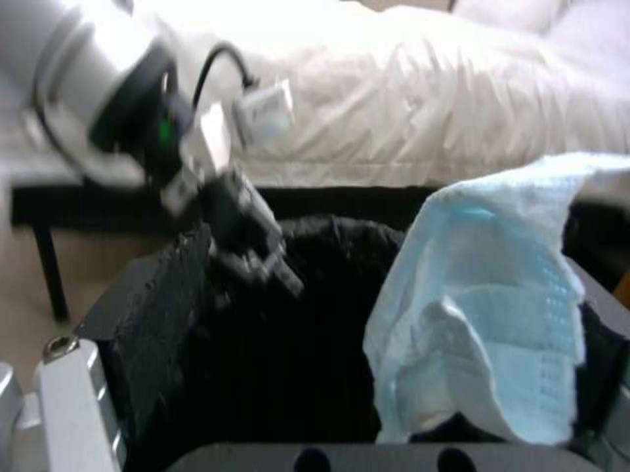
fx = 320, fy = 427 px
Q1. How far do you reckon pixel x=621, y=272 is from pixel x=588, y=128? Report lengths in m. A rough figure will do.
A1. 0.49 m

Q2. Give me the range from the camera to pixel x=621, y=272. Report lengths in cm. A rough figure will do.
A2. 103 cm

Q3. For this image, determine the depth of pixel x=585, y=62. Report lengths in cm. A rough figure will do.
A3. 94 cm

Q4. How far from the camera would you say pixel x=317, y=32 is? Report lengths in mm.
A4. 560 mm

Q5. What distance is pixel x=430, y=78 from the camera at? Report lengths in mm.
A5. 629 mm

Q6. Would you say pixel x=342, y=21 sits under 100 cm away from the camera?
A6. yes

